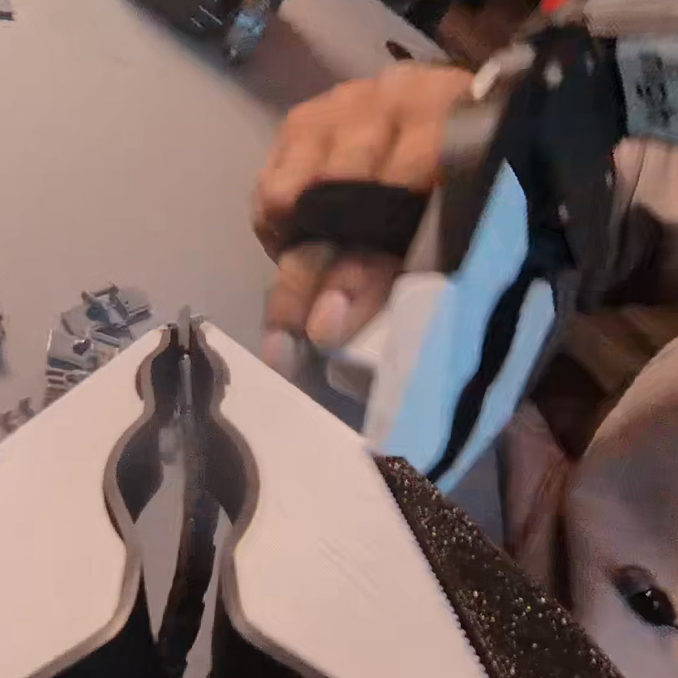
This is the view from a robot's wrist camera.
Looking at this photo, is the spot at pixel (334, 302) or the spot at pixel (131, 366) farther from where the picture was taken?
spot at pixel (334, 302)
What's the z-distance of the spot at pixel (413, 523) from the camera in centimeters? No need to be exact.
9
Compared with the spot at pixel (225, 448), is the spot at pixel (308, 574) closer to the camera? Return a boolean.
true
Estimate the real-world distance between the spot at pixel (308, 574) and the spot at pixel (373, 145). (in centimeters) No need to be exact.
16
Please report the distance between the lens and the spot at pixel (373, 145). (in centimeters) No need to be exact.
21
